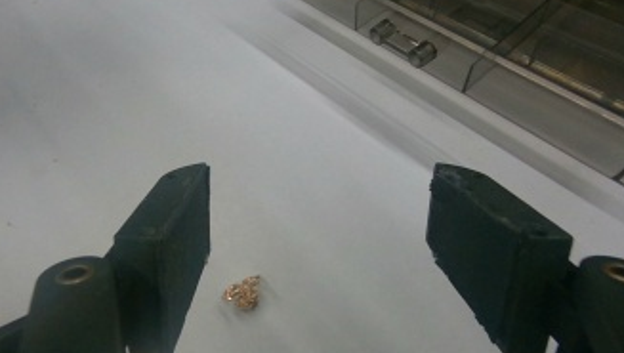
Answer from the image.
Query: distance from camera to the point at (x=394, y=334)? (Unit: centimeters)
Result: 17.2
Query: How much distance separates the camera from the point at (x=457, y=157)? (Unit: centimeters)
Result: 22.5
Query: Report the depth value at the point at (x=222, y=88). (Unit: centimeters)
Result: 25.7
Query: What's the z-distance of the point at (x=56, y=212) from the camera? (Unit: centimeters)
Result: 20.5
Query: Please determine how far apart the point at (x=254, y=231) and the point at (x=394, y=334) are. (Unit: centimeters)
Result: 7.6
